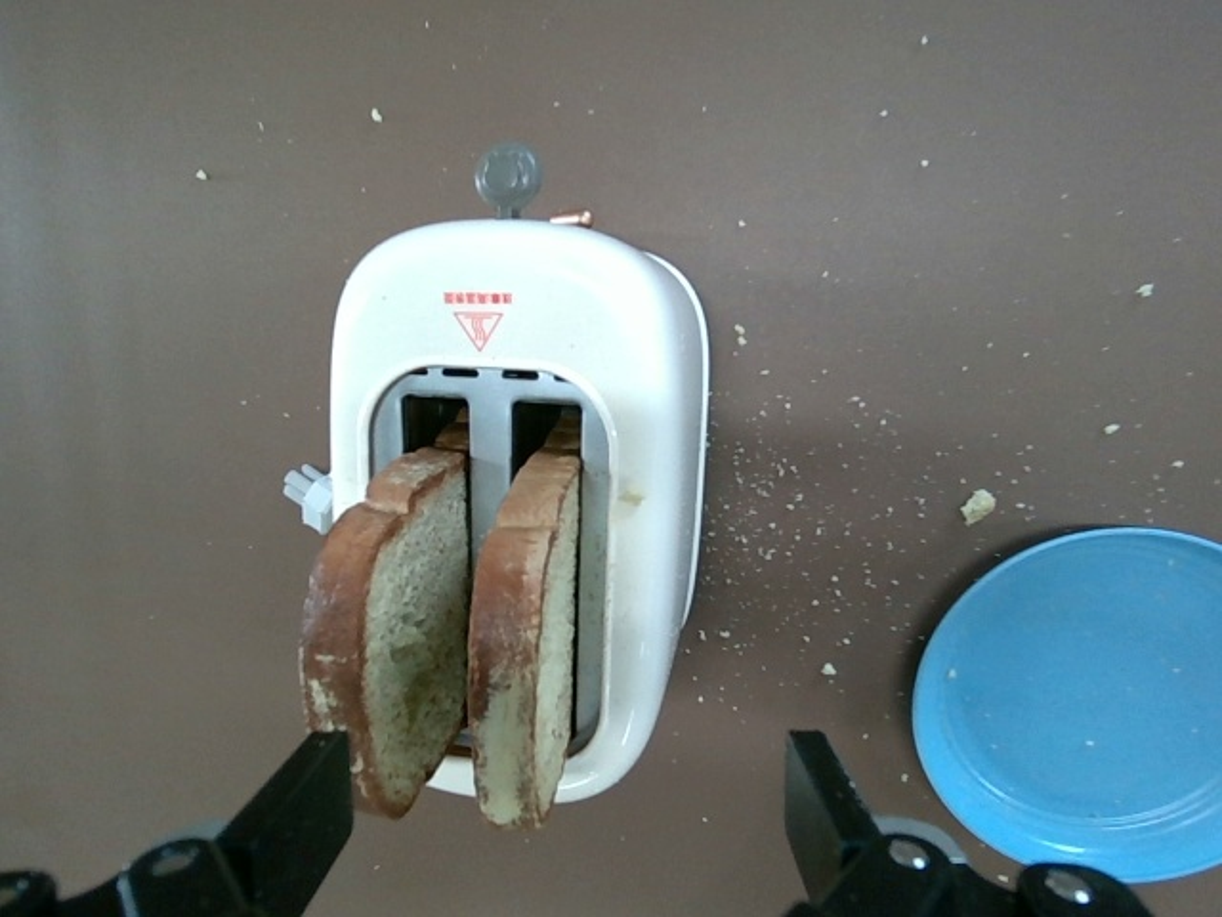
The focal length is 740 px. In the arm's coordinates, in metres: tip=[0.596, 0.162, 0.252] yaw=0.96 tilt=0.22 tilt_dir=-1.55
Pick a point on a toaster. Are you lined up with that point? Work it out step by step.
Toaster: pixel (510, 323)
Going straight down, the gripper lands at: (638, 582)
Error right in the image ≈ -0.042 m
Error up in the image ≈ 0.090 m
Image right, in the arm's axes = (cos(yaw), sin(yaw)) = (cos(0.96), sin(0.96)) = (0.574, 0.819)
Image up, in the arm's axes = (-sin(yaw), cos(yaw)) = (-0.819, 0.574)
Move = error right × image right + error up × image up = -0.042 × (0.574, 0.819) + 0.090 × (-0.819, 0.574) = (-0.098, 0.017) m
Goal = tip + move = (0.596, 0.162) + (-0.098, 0.017) = (0.498, 0.179) m
Length of the move = √((-0.098)² + 0.017²) = 0.099 m
Lined up (within 0.02 m)? 0.099 ≥ 0.02, so no
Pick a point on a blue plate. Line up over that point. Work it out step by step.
Blue plate: pixel (1066, 698)
Going straight down, the gripper lands at: (638, 582)
Error right in the image ≈ 0.210 m
Error up in the image ≈ -0.117 m
Image right, in the arm's axes = (cos(yaw), sin(yaw)) = (cos(0.96), sin(0.96)) = (0.574, 0.819)
Image up, in the arm's axes = (-sin(yaw), cos(yaw)) = (-0.819, 0.574)
Move = error right × image right + error up × image up = 0.210 × (0.574, 0.819) + (-0.117) × (-0.819, 0.574) = (0.216, 0.105) m
Goal = tip + move = (0.596, 0.162) + (0.216, 0.105) = (0.812, 0.267) m
Length of the move = √(0.216² + 0.105²) = 0.240 m
Lined up before the move (within 0.02 m)? 0.240 ≥ 0.02, so no
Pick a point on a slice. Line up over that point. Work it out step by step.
Slice: pixel (384, 631)
Going straight down, the gripper lands at: (638, 582)
Error right in the image ≈ -0.065 m
Error up in the image ≈ 0.004 m
Image right, in the arm's axes = (cos(yaw), sin(yaw)) = (cos(0.96), sin(0.96)) = (0.574, 0.819)
Image up, in the arm's axes = (-sin(yaw), cos(yaw)) = (-0.819, 0.574)
Move = error right × image right + error up × image up = -0.065 × (0.574, 0.819) + 0.004 × (-0.819, 0.574) = (-0.041, -0.051) m
Goal = tip + move = (0.596, 0.162) + (-0.041, -0.051) = (0.555, 0.111) m
Length of the move = √((-0.041)² + (-0.051)²) = 0.065 m
Lined up before the move (within 0.02 m)? 0.065 ≥ 0.02, so no
